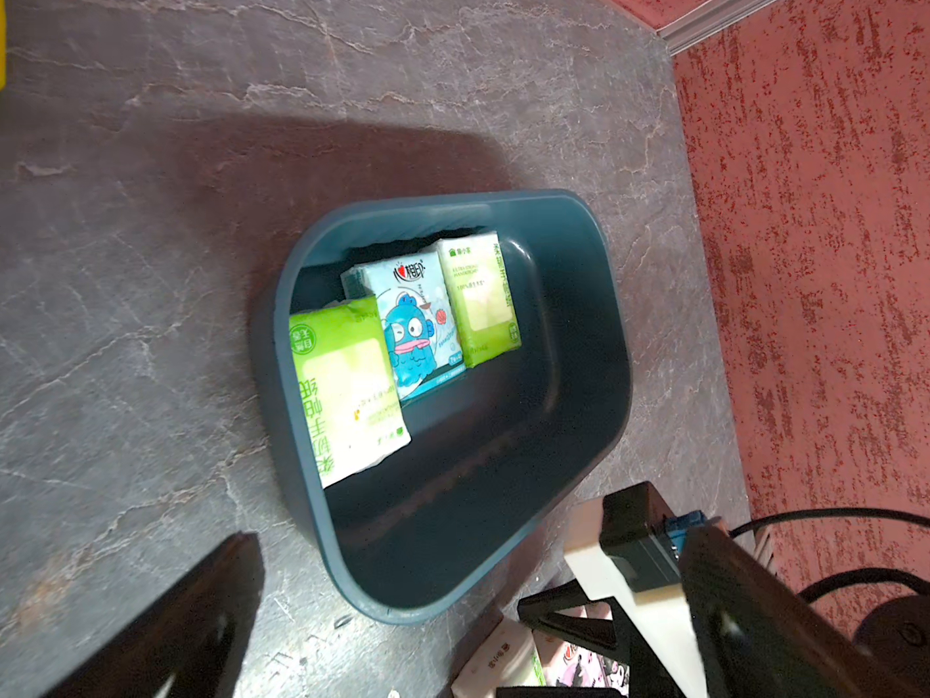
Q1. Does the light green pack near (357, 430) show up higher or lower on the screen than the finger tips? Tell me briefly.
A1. The light green pack near (357, 430) is higher in the photo.

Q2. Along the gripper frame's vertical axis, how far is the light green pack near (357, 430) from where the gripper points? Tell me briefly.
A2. Move 0.054 m down.

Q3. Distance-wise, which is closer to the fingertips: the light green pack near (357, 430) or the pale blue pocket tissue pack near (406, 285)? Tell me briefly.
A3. the light green pack

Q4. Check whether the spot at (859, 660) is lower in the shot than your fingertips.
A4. Yes.

